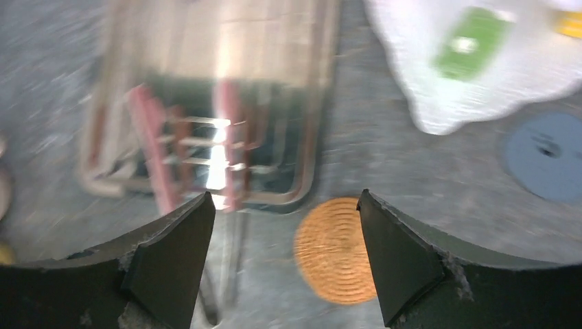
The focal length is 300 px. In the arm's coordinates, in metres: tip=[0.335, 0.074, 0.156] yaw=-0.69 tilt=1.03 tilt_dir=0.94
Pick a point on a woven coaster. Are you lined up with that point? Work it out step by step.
Woven coaster: pixel (330, 247)
Spot straight below the gripper: (302, 203)
Offset right in the image ≈ 0.027 m
Offset up in the image ≈ -0.042 m
Image right, in the arm's axes = (cos(yaw), sin(yaw)) = (cos(-0.69), sin(-0.69)) = (0.771, -0.637)
Image up, in the arm's axes = (-sin(yaw), cos(yaw)) = (0.637, 0.771)
Move = offset right × image right + offset up × image up = 0.027 × (0.771, -0.637) + (-0.042) × (0.637, 0.771) = (-0.006, -0.050) m
New position = tip + move = (0.335, 0.074) + (-0.006, -0.050) = (0.329, 0.024) m
Distance to move = √((-0.006)² + (-0.050)²) = 0.050 m
Lined up (within 0.02 m)? 0.050 ≥ 0.02, so no
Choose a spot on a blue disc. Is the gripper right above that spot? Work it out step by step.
Blue disc: pixel (544, 143)
Spot straight below the gripper: (302, 203)
Offset right in the image ≈ 0.231 m
Offset up in the image ≈ 0.056 m
Image right, in the arm's axes = (cos(yaw), sin(yaw)) = (cos(-0.69), sin(-0.69)) = (0.771, -0.637)
Image up, in the arm's axes = (-sin(yaw), cos(yaw)) = (0.637, 0.771)
Move = offset right × image right + offset up × image up = 0.231 × (0.771, -0.637) + 0.056 × (0.637, 0.771) = (0.214, -0.104) m
New position = tip + move = (0.335, 0.074) + (0.214, -0.104) = (0.549, -0.030) m
Distance to move = √(0.214² + (-0.104)²) = 0.238 m
Lined up (within 0.02 m)? 0.238 ≥ 0.02, so no
